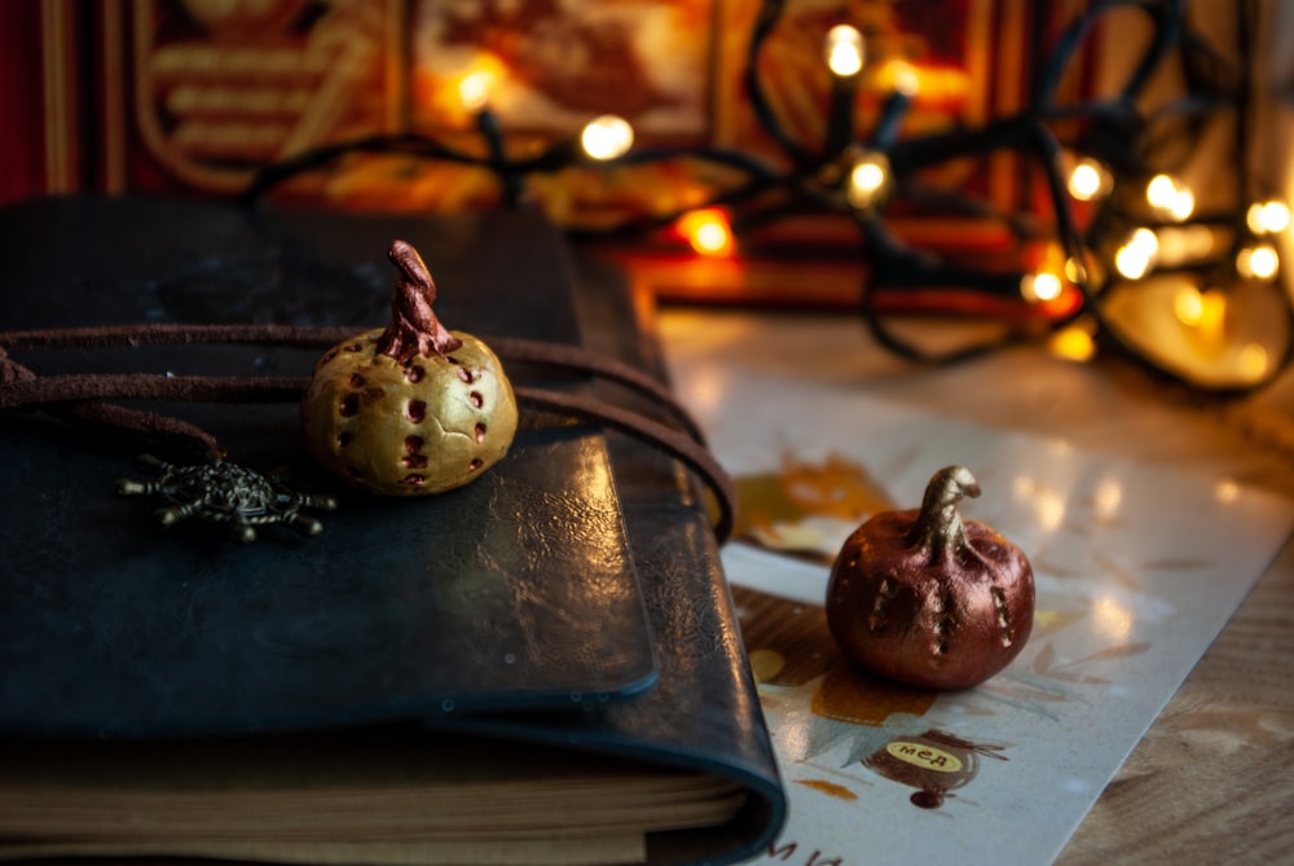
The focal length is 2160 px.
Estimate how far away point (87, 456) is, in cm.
30.0
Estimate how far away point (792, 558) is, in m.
0.36
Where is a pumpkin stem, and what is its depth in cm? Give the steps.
Pixel: (413, 311)
Edge pixels: (404, 241), (419, 354)
Size in the image = sqrt((419 - 404)^2 + (354 - 241)^2) = 114 px
Physical size ≈ 1.5 cm
Distance = focal length * physical size / size in the image = 2160 * 1.5 / 114 = 28.4 cm
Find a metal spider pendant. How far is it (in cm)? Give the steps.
Pixel: (225, 496)
Edge pixels: (119, 480), (331, 509)
Size in the image = sqrt((331 - 119)^2 + (509 - 480)^2) = 214 px
Physical size ≈ 2.8 cm
Distance = focal length * physical size / size in the image = 2160 * 2.8 / 214 = 28.3 cm
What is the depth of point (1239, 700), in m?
0.31
